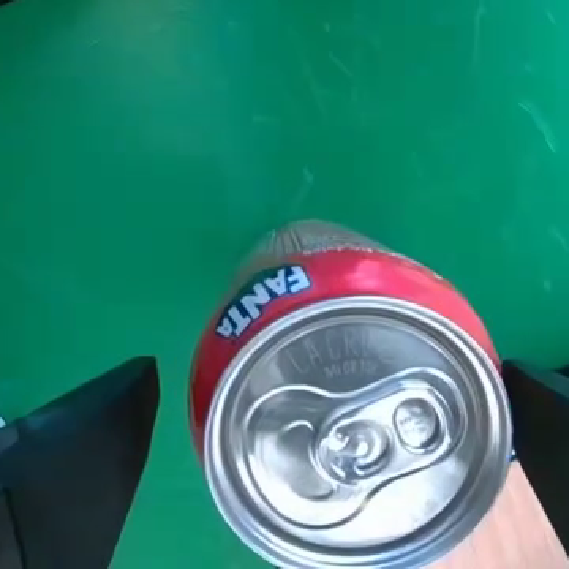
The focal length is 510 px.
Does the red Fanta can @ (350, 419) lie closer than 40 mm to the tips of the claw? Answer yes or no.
yes
